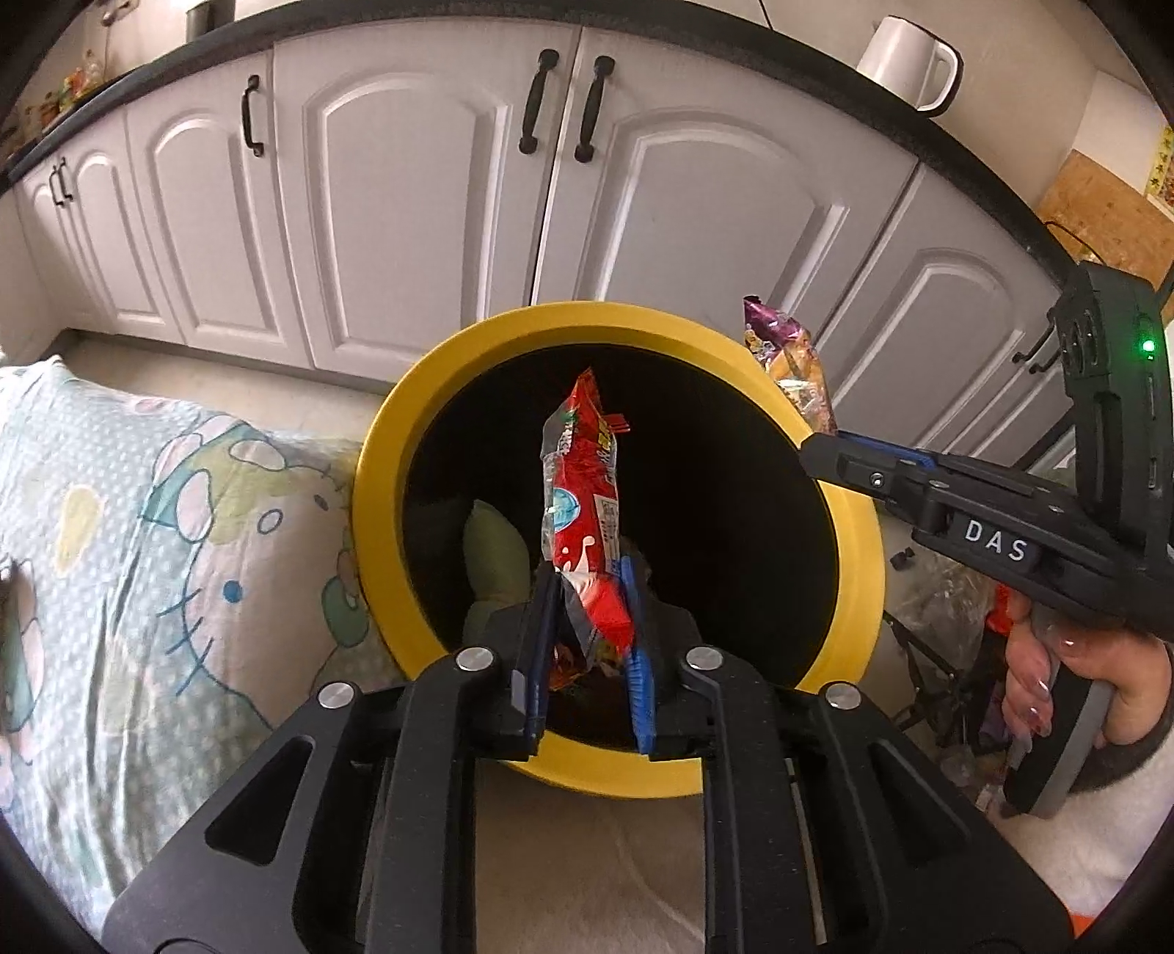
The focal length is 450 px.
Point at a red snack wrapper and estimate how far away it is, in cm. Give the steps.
Position in the image: (580, 521)
Edge pixels: (543, 521), (617, 519)
Size in pixels = sqrt((617 - 543)^2 + (521 - 519)^2) = 74 px
Physical size ≈ 2.1 cm
Depth = focal length * physical size / size in pixels = 450 * 2.1 / 74 = 12.8 cm
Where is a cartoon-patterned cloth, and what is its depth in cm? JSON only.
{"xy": [234, 521], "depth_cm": 10.8}
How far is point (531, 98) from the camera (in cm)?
34.3
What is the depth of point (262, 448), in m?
0.136
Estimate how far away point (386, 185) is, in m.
0.443
